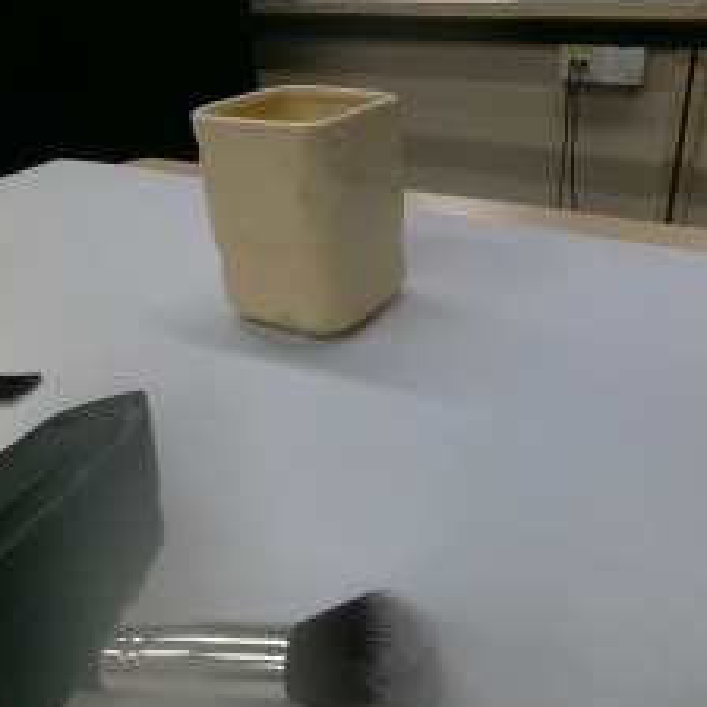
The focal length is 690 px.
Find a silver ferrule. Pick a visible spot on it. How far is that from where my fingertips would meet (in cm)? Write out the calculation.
Where the fingertips would meet: at (482, 407), depth ≈ 11.2 cm
Silver ferrule: at (162, 651), depth ≈ 18.4 cm
Ahead = object depth - fingertip depth = 18.4 - 11.2 = 7.2 cm
Right of the fingertips ≈ -8.0 cm
Down from the fingertips ≈ 7.0 cm
Straight-line distance = √(ahead² + right² + down²) = √(7.2² + (-8.0)² + 7.0²) = 12.8 cm
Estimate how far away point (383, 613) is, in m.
0.17
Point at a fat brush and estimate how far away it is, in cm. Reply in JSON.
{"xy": [351, 661], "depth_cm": 16.9}
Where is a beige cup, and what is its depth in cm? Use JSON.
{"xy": [298, 140], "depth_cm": 29.5}
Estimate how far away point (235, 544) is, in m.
0.23
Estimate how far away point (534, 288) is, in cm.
39.7
